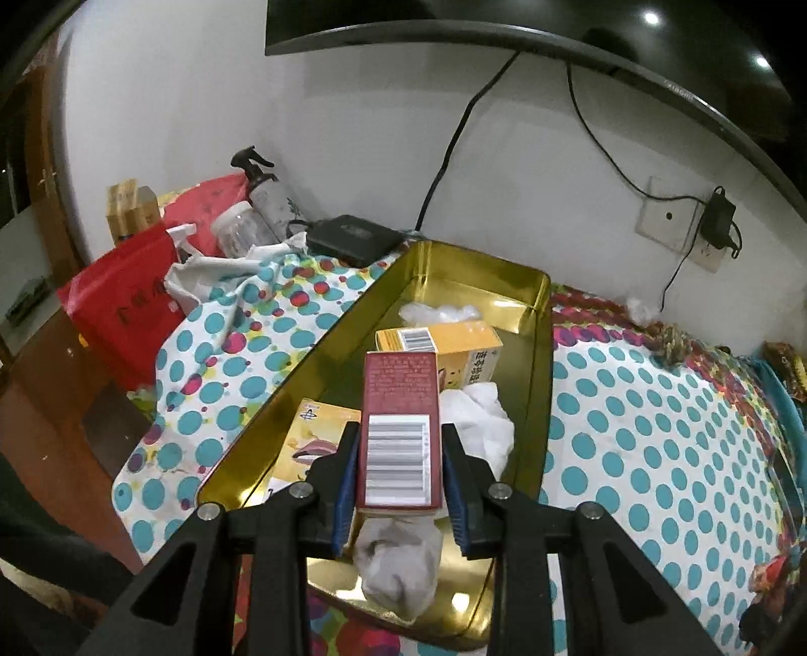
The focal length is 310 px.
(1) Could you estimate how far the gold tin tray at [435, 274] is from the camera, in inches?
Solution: 14.1 inches
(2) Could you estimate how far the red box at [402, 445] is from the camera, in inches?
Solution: 4.1 inches
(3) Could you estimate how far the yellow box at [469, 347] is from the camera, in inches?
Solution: 8.1 inches
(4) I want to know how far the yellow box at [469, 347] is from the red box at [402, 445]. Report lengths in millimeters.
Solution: 119 millimeters
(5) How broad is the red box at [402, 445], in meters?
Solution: 0.028 meters
